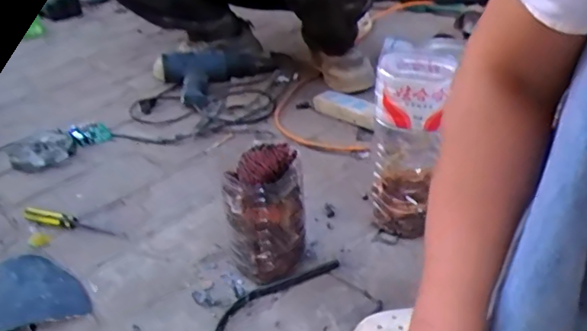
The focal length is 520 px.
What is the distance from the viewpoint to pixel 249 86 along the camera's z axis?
1.22 metres

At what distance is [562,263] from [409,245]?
0.40 m

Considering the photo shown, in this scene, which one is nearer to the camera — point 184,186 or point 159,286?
point 159,286

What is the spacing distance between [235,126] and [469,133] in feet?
2.38

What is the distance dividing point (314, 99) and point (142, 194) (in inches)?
15.64

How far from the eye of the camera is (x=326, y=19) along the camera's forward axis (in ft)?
3.12

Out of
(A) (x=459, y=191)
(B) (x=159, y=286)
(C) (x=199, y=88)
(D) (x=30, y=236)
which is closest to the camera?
(A) (x=459, y=191)

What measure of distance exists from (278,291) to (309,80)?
2.159ft

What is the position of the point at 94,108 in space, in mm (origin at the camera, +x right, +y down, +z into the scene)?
(-498, -142, 1309)

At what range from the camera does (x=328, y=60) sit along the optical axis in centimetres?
128.4

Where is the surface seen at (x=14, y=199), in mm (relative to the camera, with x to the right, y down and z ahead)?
(-494, 60, 924)

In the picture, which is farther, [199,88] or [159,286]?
[199,88]

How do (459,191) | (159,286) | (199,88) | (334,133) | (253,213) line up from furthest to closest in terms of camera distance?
(199,88) → (334,133) → (159,286) → (253,213) → (459,191)

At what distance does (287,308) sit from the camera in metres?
0.62

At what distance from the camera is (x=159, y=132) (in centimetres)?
107.9

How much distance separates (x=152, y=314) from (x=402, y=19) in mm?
1206

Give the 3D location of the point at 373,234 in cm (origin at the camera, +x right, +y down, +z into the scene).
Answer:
(11.1, 9.6, 72.5)

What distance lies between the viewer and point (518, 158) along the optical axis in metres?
0.36

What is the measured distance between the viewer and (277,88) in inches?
47.03

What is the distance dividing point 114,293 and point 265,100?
573mm

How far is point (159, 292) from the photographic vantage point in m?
0.67

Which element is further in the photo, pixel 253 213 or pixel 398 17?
pixel 398 17

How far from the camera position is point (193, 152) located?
94.7 cm
